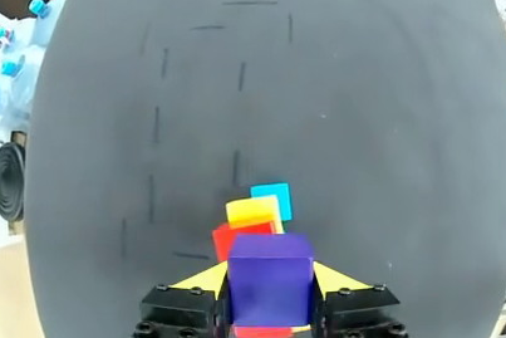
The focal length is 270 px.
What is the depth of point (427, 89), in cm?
24.3
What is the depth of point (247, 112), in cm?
24.5
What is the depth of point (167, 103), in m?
0.247
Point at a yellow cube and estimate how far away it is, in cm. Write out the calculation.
Location: (255, 210)
Opposite edges: (227, 214), (280, 214)
Span in pixels = 280 - 227 = 53 px
True span ≈ 3.1 cm
Distance = focal length × true span / span in pixels = 270 × 3.1 / 53 = 15.8 cm
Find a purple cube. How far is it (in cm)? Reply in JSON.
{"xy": [270, 269], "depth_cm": 9.5}
